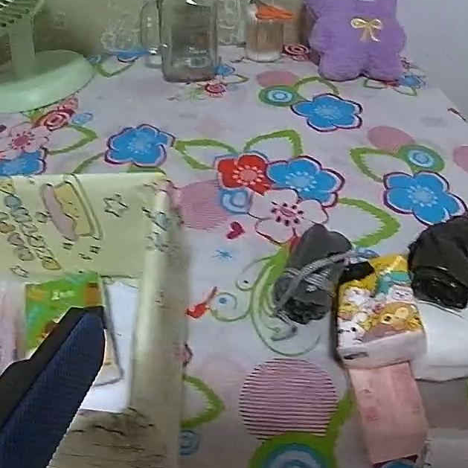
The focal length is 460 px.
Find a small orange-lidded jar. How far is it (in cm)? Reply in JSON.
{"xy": [268, 33], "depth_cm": 62.5}
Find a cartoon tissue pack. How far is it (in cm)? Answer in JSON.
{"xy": [379, 320], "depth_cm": 25.4}
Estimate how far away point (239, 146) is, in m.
0.464
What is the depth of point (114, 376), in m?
0.238
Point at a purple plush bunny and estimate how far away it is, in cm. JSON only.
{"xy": [357, 11], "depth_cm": 58.2}
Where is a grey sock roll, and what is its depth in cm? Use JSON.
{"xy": [312, 275], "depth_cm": 27.6}
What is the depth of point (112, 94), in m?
0.548
